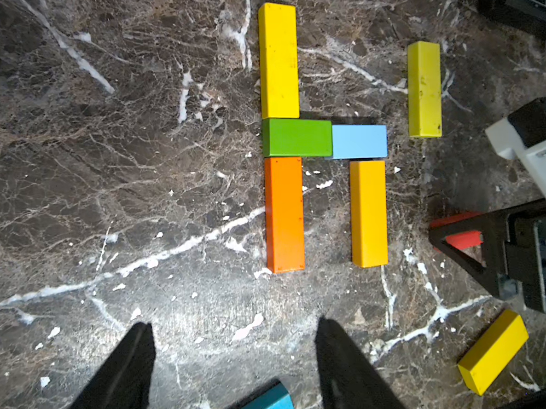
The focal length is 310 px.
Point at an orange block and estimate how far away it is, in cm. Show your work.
Location: (285, 238)
Edges: (266, 215), (303, 214)
Size in pixels = √((303 - 266)² + (215 - 214)²) = 37 px
Real size ≈ 3.2 cm
Distance from the camera = focal length · real size / size in pixels = 310 · 3.2 / 37 = 26.8 cm
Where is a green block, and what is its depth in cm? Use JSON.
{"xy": [291, 136], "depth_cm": 26.0}
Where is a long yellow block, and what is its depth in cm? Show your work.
Location: (488, 357)
Edges: (466, 384), (520, 317)
Size in pixels = √((520 - 466)² + (384 - 317)²) = 86 px
Real size ≈ 9.4 cm
Distance from the camera = focal length · real size / size in pixels = 310 · 9.4 / 86 = 33.9 cm
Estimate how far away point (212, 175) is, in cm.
25.4
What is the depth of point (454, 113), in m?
0.340
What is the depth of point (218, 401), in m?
0.249
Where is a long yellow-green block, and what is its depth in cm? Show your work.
Location: (423, 52)
Edges: (424, 42), (425, 137)
Size in pixels = √((425 - 424)² + (137 - 42)²) = 95 px
Real size ≈ 9.0 cm
Distance from the camera = focal length · real size / size in pixels = 310 · 9.0 / 95 = 29.4 cm
